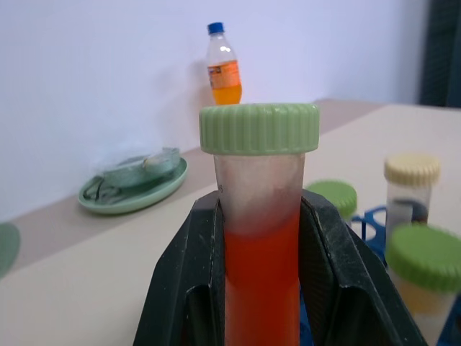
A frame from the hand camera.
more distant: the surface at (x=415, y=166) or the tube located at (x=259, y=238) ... The surface at (x=415, y=166).
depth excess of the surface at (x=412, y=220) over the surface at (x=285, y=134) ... 14.4 centimetres.
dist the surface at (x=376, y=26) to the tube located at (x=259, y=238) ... 104.2 centimetres.
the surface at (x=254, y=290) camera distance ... 8.5 centimetres.
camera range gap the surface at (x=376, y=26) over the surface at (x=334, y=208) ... 81.2 centimetres.
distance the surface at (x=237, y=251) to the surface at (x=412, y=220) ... 18.7 centimetres.
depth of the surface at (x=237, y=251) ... 8.3 centimetres.
